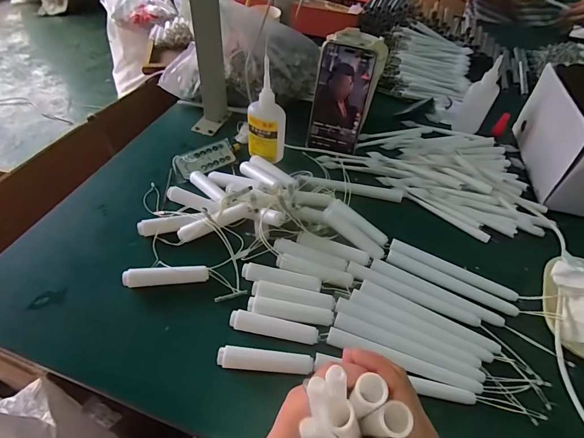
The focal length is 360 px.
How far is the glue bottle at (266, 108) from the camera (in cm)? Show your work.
Opposite edges: (265, 44), (265, 159)
Real size parallel to the image plane ≈ 16.4 cm
Size in pixels = 159 - 44 = 115 px
Depth = focal length × real size / size in pixels = 360 × 16.4 / 115 = 51.3 cm
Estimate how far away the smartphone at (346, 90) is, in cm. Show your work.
Opposite edges: (351, 45), (332, 150)
Real size parallel to the image plane ≈ 15.9 cm
Size in pixels = √((351 - 332)² + (150 - 45)²) = 107 px
Depth = focal length × real size / size in pixels = 360 × 15.9 / 107 = 53.5 cm
